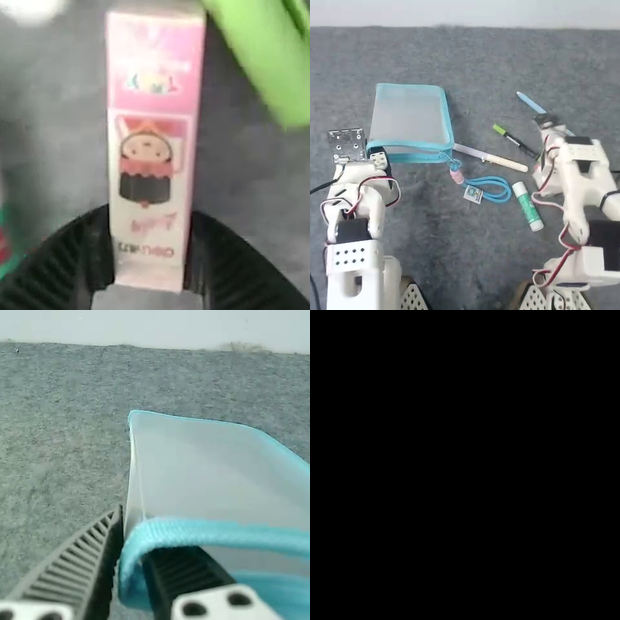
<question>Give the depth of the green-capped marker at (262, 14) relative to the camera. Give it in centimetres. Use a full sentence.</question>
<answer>The camera's distance to the green-capped marker at (262, 14) comes out to 9.7 centimeters.</answer>
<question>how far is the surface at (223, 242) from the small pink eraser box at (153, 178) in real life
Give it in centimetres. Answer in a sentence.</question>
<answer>Taking depth into account, the small pink eraser box at (153, 178) and the surface at (223, 242) are 2.3 centimeters apart.</answer>
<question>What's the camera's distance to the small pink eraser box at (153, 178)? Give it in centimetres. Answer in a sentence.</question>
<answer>The estimated depth of the small pink eraser box at (153, 178) from the camera is 10.6 centimeters.</answer>
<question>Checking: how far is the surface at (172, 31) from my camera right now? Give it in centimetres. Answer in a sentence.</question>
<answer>From the viewpoint of this photo, the surface at (172, 31) is 8.8 centimeters away.</answer>
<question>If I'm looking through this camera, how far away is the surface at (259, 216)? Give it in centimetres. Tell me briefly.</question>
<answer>The surface at (259, 216) is at a depth of 12.4 centimeters.</answer>
